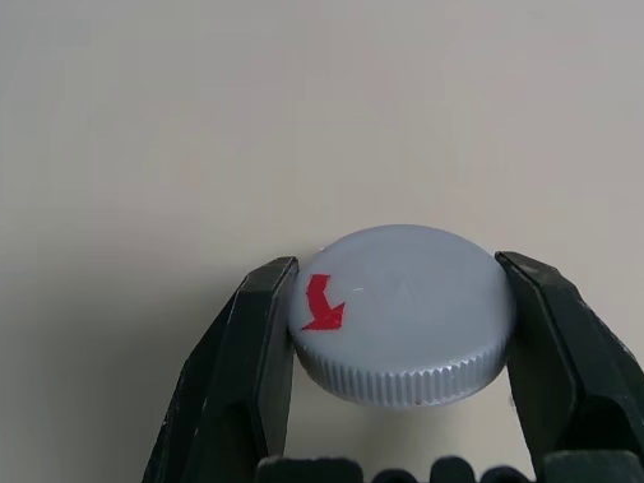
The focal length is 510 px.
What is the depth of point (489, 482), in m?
0.06
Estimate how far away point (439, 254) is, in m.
0.12
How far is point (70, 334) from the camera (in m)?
0.17
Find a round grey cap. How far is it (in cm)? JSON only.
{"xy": [402, 309], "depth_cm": 10.3}
